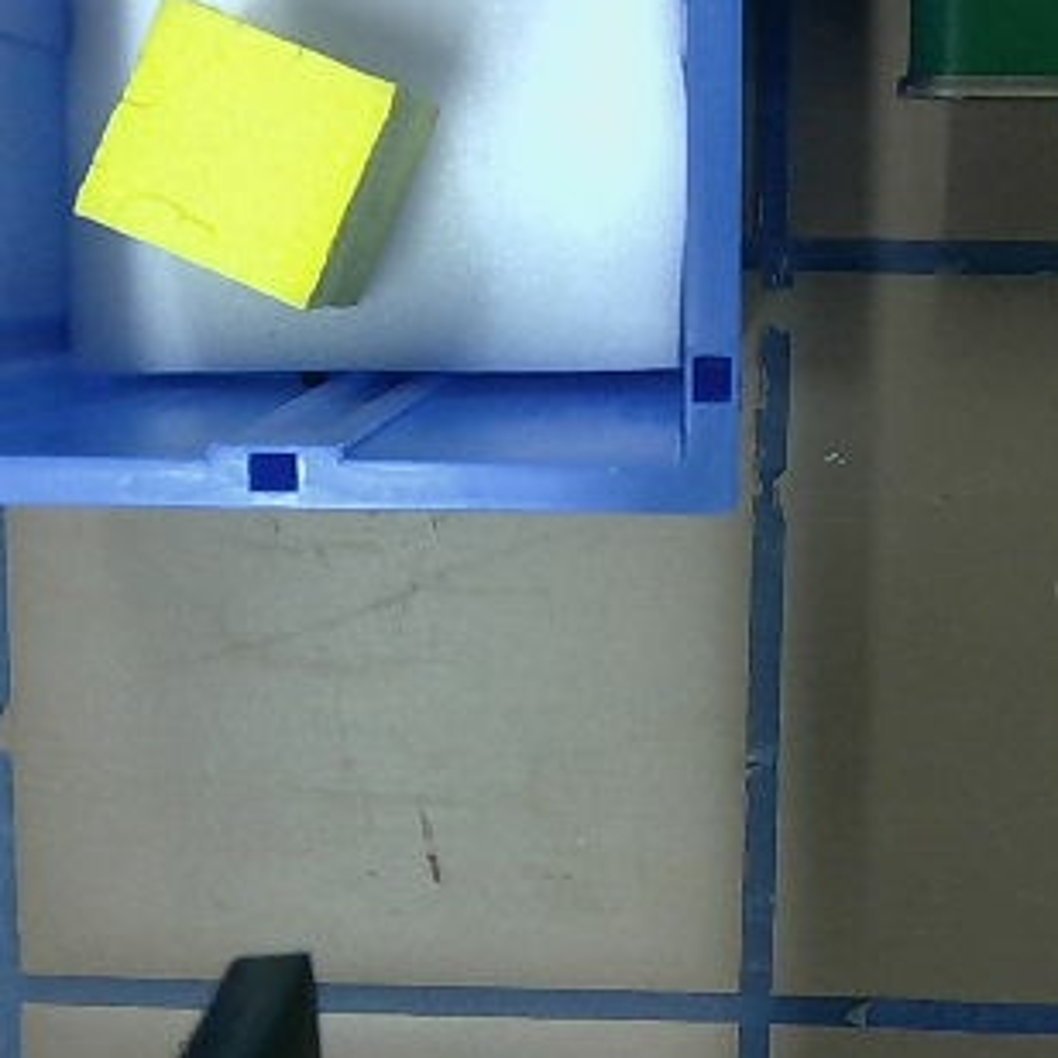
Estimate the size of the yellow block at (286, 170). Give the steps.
Real size ~ 7.3 cm
Edges: (121, 101), (394, 216)
Size in the image = sqrt((394 - 121)**2 + (216 - 101)**2) = 296 px
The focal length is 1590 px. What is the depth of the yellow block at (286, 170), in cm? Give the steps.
Depth = focal length * real size / size in the image = 1590 * 7.3 / 296 = 39.2 cm
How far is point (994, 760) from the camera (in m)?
0.49
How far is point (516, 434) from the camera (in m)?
0.38
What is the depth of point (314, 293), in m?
0.38
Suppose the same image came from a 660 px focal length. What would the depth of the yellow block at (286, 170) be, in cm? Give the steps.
Depth = focal length * real size / size in the image = 660 * 7.3 / 296 = 16.3 cm
